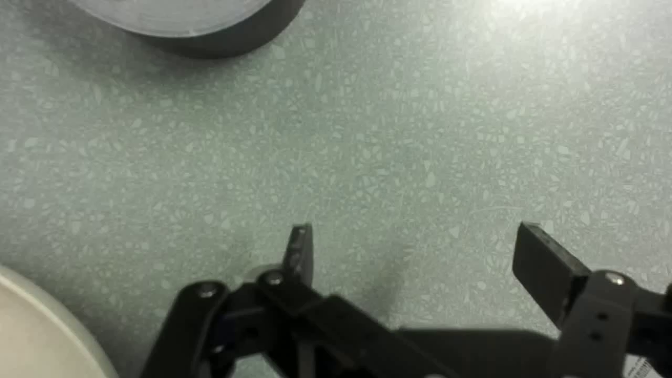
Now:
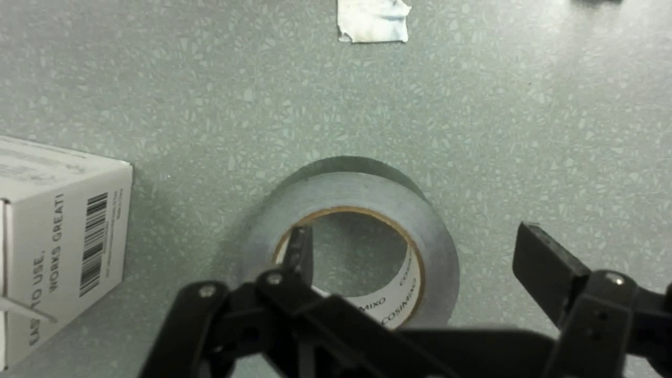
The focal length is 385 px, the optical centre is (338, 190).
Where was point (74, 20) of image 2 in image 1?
out of view
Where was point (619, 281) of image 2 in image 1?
on the gripper
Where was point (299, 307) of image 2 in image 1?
on the gripper
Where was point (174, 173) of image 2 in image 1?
out of view
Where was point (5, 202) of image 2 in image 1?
out of view
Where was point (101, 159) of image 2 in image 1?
out of view
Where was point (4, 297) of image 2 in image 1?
out of view
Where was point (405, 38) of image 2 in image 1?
out of view
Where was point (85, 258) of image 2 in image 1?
out of view
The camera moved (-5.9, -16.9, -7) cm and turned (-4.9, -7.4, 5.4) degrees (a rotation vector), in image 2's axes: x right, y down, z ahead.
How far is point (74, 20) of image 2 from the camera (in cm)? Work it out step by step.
In image 1: out of view, so can't triangulate
Estimated depth ~ 22.9 cm
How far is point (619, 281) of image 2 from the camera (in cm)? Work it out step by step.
In image 1: it moves with the camera, so can't triangulate
Estimated depth ~ 11.3 cm
